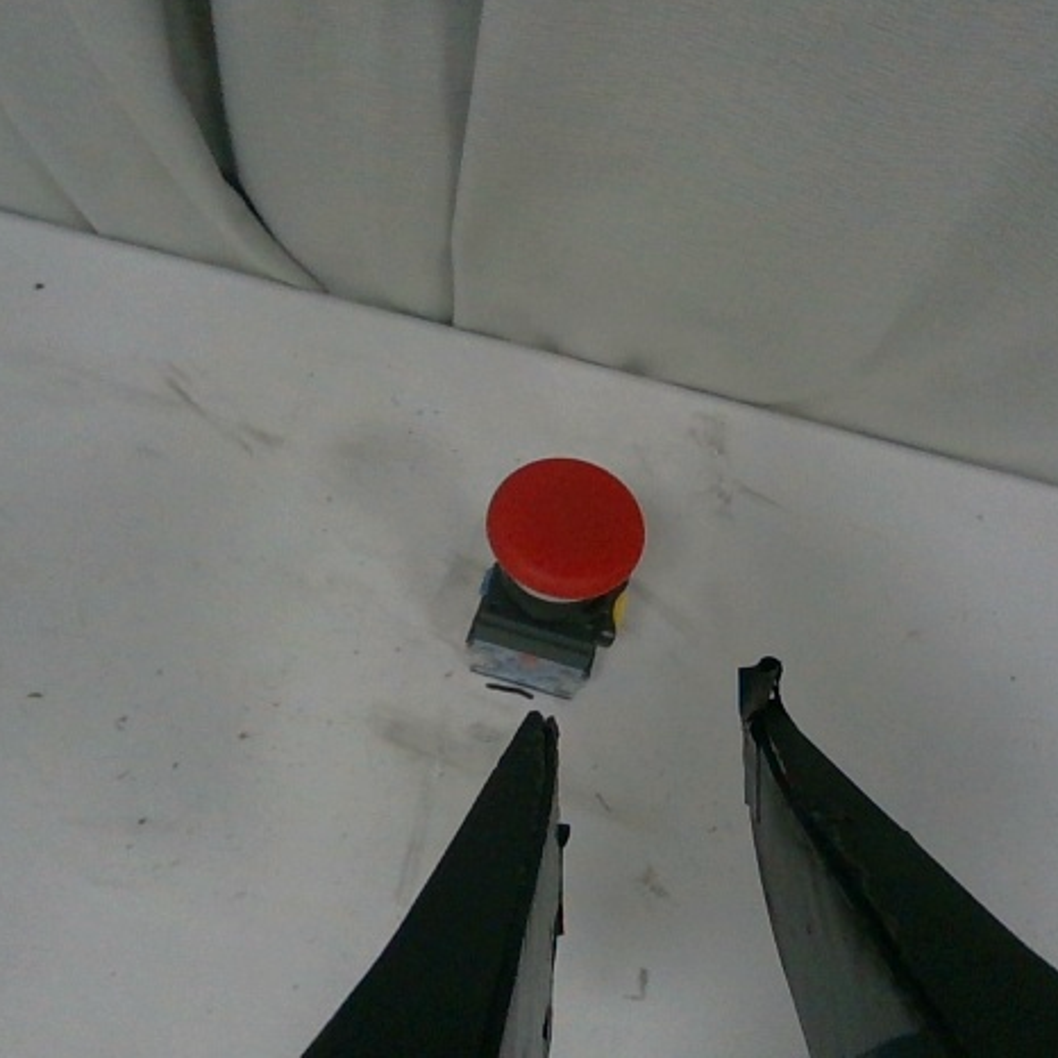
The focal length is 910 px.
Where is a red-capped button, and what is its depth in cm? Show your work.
Pixel: (564, 523)
Endpoints: (486, 530), (643, 530)
Span in the image = 643 - 486 = 157 px
Actual span ≈ 3.7 cm
Depth = focal length · actual span / span in the image = 910 · 3.7 / 157 = 21.4 cm
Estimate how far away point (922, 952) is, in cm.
6.5
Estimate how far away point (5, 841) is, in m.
0.233
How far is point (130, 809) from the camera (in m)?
0.240
